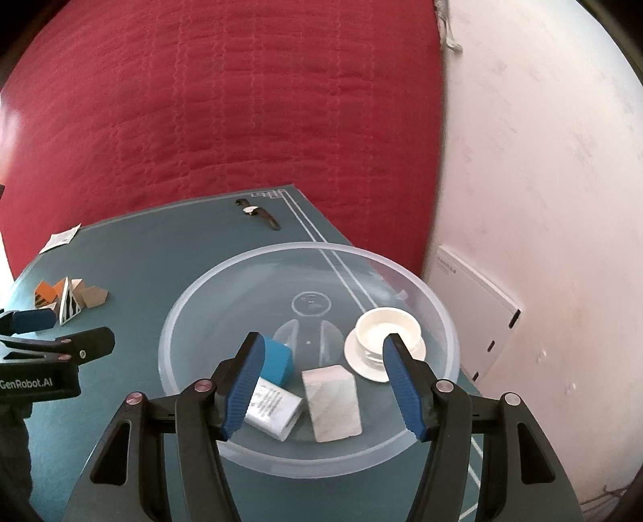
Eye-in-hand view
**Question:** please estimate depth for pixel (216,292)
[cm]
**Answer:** 21.9 centimeters, roughly.

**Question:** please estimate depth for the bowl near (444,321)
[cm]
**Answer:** 17.8 centimeters, roughly.

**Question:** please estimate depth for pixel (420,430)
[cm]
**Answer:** 6.2 centimeters, roughly.

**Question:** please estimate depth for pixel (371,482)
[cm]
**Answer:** 10.6 centimeters, roughly.

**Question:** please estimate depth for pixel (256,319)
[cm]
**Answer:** 21.8 centimeters, roughly.

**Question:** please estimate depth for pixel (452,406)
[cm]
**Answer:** 6.2 centimeters, roughly.

